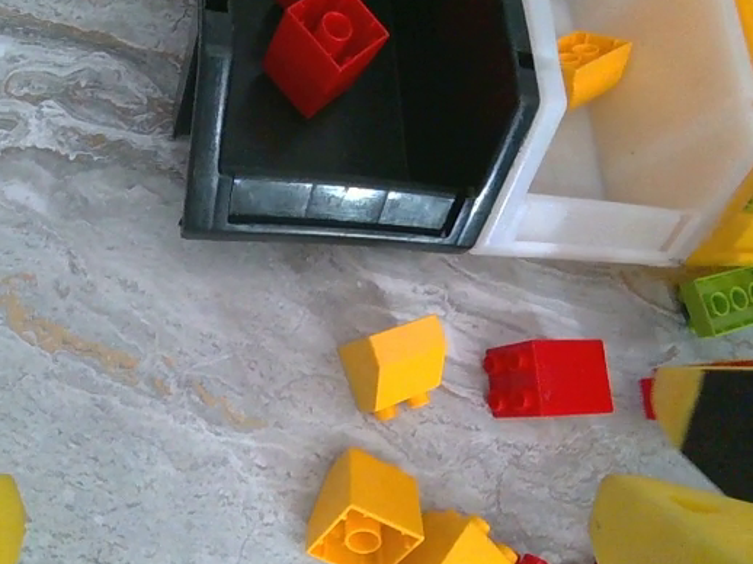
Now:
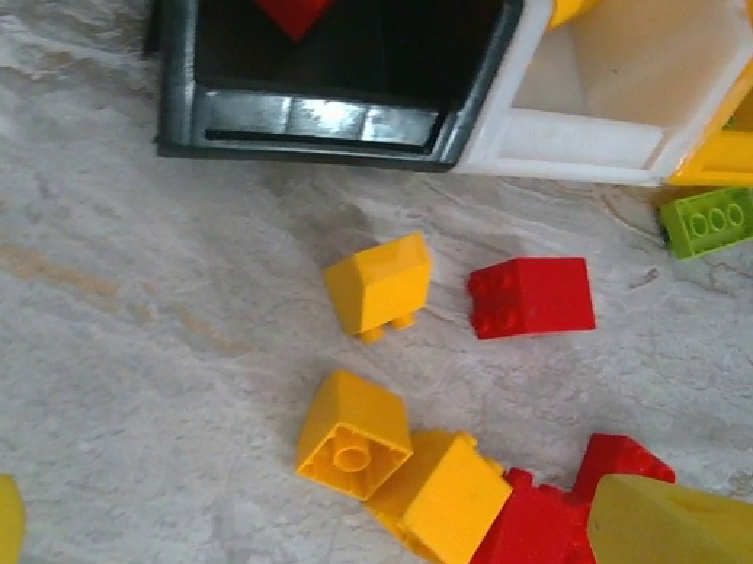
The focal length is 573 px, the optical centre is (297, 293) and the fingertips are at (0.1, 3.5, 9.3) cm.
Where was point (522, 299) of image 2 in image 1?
[537, 381]
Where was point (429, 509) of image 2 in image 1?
out of view
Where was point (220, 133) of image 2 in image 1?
[243, 217]
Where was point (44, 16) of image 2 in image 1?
[82, 101]
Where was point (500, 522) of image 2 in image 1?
out of view
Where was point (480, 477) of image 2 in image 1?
out of view
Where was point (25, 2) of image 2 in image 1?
[66, 87]
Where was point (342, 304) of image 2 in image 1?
[357, 382]
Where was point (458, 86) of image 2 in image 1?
[475, 174]
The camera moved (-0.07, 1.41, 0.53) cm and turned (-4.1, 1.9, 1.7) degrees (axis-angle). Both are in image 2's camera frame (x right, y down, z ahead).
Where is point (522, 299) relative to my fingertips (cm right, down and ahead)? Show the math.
Match in image 1: (537, 381)
Lens distortion: small
Corrected for the turn = (537, 381) rotated by (4.1, -1.9, -1.7) degrees = (515, 332)
Disparity in y = 332 - 299 = 33 px
Pixels from centre = 332 - 293 = 39 px
Depth = (focal length * move down - pixels from centre * move ahead) / disparity = (573 * 1.41 - 39 * 0.53) / 33 = (807.93 - 20.67) / 33 = 787.26 / 33 = 23.9 cm
Right of the camera = (x - centre x) * depth / focal length = (522 - 297) * 23.9 / 573 = 9.4 cm
Down from the camera = (y - centre y) * depth / focal length = (299 - 293) * 23.9 / 573 = 0.3 cm
From the fingertips = (right, down, depth) - fingertips = (9.4, 0.3, 23.9) - (0.1, 3.5, 9.3) = (9.3, -3.2, 14.6) cm
If I closed now, would that point be between the fingertips? no
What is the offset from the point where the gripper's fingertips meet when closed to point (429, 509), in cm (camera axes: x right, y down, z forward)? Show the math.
Match in image 1: out of view, so can't triangulate
Estimated depth: about 20.2 cm
Right of the camera = (x - centre x) * depth / focal length = (429 - 297) * 20.2 / 573 = 4.7 cm
Down from the camera = (y - centre y) * depth / focal length = (509 - 293) * 20.2 / 573 = 7.6 cm
From the fingertips = (right, down, depth) - fingertips = (4.7, 7.6, 20.2) - (0.1, 3.5, 9.3) = (4.6, 4.1, 10.9) cm
If I closed now, would that point be between the fingertips? no
